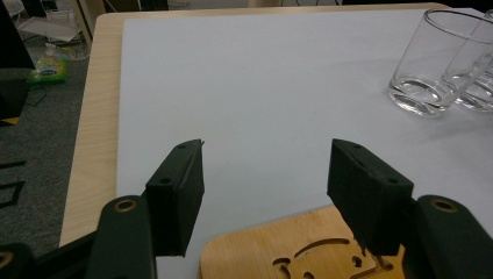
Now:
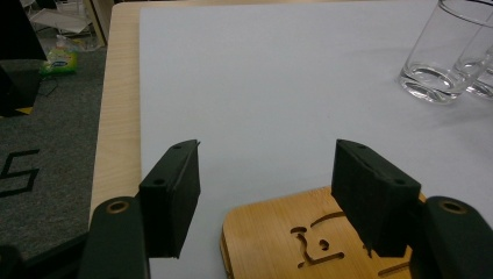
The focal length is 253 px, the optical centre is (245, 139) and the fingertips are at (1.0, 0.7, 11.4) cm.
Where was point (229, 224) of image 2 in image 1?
[207, 257]
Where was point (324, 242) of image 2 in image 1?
[309, 274]
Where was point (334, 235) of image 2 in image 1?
[319, 266]
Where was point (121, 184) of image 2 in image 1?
[95, 209]
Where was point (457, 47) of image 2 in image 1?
[444, 59]
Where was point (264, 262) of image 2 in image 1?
out of view
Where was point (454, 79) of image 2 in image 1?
[442, 91]
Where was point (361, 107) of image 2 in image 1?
[349, 121]
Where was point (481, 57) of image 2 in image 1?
[469, 69]
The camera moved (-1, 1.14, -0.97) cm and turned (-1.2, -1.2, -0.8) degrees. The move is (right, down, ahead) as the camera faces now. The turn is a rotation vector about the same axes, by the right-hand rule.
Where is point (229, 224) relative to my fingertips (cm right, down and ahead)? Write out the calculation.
In image 1: (207, 257)
Lens distortion: small
Without the rotation = (207, 257) rotated by (1.2, 1.2, 0.8) degrees = (211, 250)
Disparity in y = 250 − 224 = 26 px
Pixels from centre = 250 − 139 = 111 px
Depth = (focal length × move down − pixels from centre × move ahead) / disparity = (253 × 1.14 − 111 × (-0.97)) / 26 = (288.42 − (-107.67)) / 26 = 396.09 / 26 = 15.2 cm
Right of the camera = (x − centre x) × depth / focal length = (229 − 245) × 15.2 / 253 = -1.0 cm
Down from the camera = (y − centre y) × depth / focal length = (224 − 139) × 15.2 / 253 = 5.1 cm
From the fingertips = (right, down, depth) − fingertips = (-1.0, 5.1, 15.2) − (1.0, 0.7, 11.4) = (-2.0, 4.4, 3.8) cm
Would the fingertips close on that exact spot? no
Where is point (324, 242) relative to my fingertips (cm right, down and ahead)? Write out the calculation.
In image 1: (309, 274)
Lens distortion: small
Without the rotation = (309, 274) rotated by (1.2, 1.2, 0.8) degrees = (312, 269)
Disparity in y = 269 − 242 = 27 px
Pixels from centre = 269 − 139 = 130 px
Depth = (focal length × move down − pixels from centre × move ahead) / disparity = (253 × 1.14 − 130 × (-0.97)) / 27 = (288.42 − (-126.1)) / 27 = 414.52 / 27 = 15.4 cm
Right of the camera = (x − centre x) × depth / focal length = (324 − 245) × 15.4 / 253 = 4.8 cm
Down from the camera = (y − centre y) × depth / focal length = (242 − 139) × 15.4 / 253 = 6.3 cm
From the fingertips = (right, down, depth) − fingertips = (4.8, 6.3, 15.4) − (1.0, 0.7, 11.4) = (3.8, 5.6, 4.0) cm
Would the fingertips close on that exact spot? no
